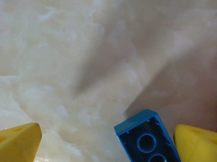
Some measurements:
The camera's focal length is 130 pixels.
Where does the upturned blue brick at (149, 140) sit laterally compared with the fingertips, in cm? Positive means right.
+3.0
